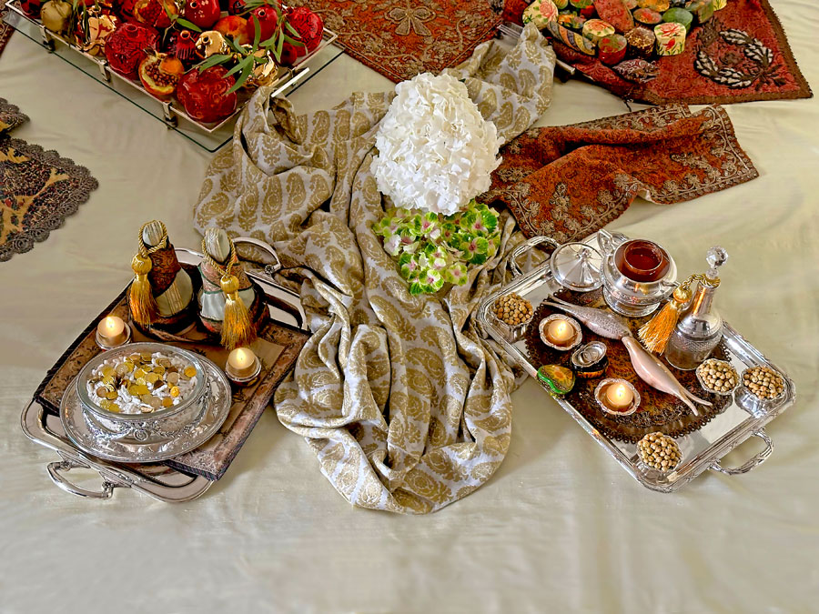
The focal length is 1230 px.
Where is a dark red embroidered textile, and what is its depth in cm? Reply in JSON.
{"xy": [615, 167], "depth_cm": 182.8}
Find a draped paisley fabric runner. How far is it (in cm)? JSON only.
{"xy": [358, 307], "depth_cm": 166.3}
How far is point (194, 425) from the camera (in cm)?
149.7
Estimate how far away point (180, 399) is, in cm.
146.1
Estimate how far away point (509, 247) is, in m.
1.740
